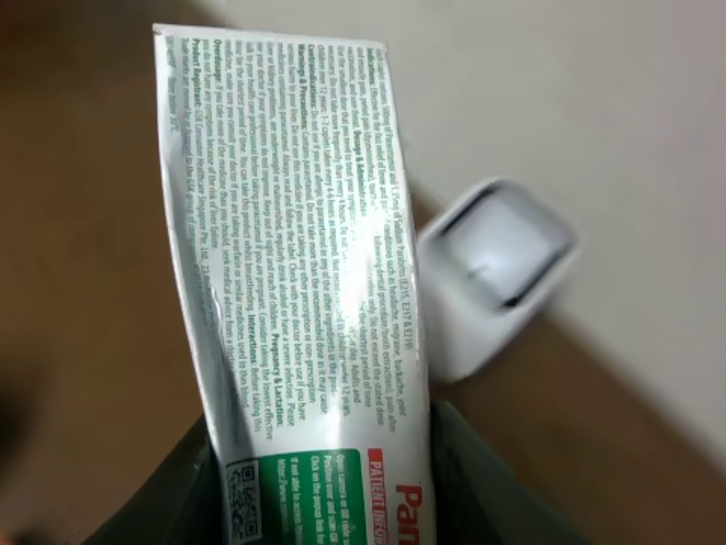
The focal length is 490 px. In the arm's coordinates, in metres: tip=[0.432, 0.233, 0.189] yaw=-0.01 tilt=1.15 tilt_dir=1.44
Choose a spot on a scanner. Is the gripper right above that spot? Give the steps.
Scanner: at (495, 273)
Spot straight below the gripper: (316, 451)
Error right in the picture ≈ 0.146 m
Error up in the picture ≈ 0.168 m
Picture right, in the arm's axes = (cos(yaw), sin(yaw)) = (cos(-0.01), sin(-0.01)) = (1.000, -0.010)
Picture up, in the arm's axes = (-sin(yaw), cos(yaw)) = (0.010, 1.000)
Move = error right × picture right + error up × picture up = 0.146 × (1.000, -0.010) + 0.168 × (0.010, 1.000) = (0.148, 0.167) m
Goal = tip + move = (0.432, 0.233) + (0.148, 0.167) = (0.580, 0.400) m
Length of the move = √(0.148² + 0.167²) = 0.223 m
Lined up (within 0.02 m)? 0.223 ≥ 0.02, so no
